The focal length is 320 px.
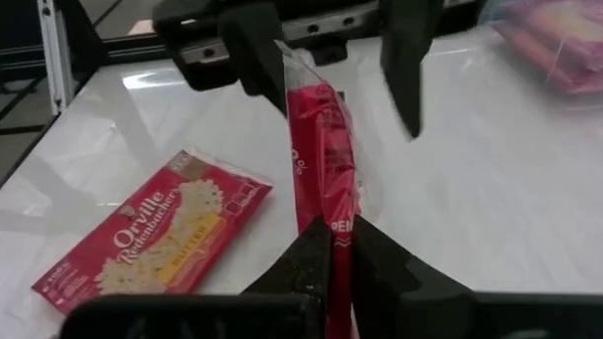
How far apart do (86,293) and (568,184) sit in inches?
14.67

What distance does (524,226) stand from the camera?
9.29 inches

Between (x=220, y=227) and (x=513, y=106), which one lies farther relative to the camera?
(x=513, y=106)

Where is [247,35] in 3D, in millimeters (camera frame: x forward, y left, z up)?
(148, 25, 62)

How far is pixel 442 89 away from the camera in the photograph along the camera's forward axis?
36.2 cm

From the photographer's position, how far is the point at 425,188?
269 millimetres

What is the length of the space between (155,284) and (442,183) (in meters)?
0.236

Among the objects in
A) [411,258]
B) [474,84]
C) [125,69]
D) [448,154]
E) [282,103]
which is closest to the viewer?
[411,258]

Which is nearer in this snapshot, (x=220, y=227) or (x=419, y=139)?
(x=220, y=227)

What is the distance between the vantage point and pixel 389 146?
0.308 meters

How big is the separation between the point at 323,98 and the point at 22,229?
31.2cm

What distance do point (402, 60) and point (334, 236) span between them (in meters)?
0.094

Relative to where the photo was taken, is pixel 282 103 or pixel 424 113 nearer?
pixel 282 103

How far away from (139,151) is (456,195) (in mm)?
309

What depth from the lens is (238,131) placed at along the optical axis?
0.345m

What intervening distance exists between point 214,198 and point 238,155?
2.66 inches

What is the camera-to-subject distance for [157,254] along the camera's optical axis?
233 millimetres

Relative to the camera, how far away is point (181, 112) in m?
0.379

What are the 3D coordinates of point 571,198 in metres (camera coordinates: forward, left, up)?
(0.248, -0.211, -0.023)

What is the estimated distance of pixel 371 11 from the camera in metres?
0.174

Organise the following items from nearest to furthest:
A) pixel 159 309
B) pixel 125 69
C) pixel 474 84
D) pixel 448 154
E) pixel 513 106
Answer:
pixel 159 309 → pixel 448 154 → pixel 513 106 → pixel 474 84 → pixel 125 69

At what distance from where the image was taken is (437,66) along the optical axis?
397 millimetres

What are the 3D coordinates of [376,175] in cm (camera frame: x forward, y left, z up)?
(28.5, -6.7, -0.5)
